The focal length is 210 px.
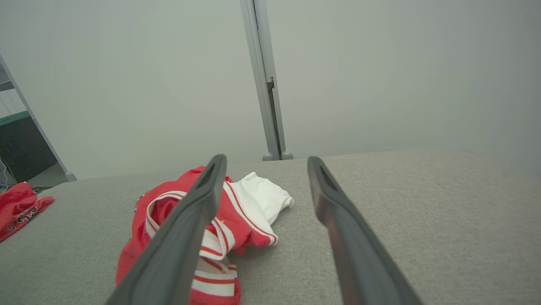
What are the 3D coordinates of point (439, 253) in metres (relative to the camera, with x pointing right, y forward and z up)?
(0.170, 0.199, -0.103)

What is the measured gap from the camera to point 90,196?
427mm

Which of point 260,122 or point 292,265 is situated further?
point 260,122

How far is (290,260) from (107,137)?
3.020 ft

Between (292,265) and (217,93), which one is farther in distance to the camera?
(217,93)

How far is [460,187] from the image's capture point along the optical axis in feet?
0.907

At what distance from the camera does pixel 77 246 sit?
28.4 centimetres

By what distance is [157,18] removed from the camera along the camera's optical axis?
60.1 cm

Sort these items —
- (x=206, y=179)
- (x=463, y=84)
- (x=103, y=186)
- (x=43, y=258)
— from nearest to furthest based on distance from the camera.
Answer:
(x=206, y=179) → (x=43, y=258) → (x=103, y=186) → (x=463, y=84)

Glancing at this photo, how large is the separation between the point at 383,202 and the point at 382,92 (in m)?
0.441

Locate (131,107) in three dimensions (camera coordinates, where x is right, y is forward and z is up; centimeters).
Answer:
(-50.2, 74.2, 15.6)

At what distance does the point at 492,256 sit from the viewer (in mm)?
184

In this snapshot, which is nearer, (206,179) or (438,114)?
(206,179)

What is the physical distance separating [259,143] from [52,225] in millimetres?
544

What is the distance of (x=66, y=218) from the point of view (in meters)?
0.359

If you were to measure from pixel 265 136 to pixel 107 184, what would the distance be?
45.7cm

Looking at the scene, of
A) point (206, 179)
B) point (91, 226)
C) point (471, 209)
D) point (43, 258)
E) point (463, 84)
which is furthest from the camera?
point (463, 84)

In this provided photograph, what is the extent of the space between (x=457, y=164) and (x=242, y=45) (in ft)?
1.892

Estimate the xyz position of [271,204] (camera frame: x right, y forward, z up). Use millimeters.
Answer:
(3, 281, -74)

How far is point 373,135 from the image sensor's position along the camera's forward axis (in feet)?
2.166

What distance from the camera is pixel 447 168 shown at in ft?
1.059

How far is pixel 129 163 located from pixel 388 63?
1.013m

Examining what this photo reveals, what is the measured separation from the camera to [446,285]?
0.172m
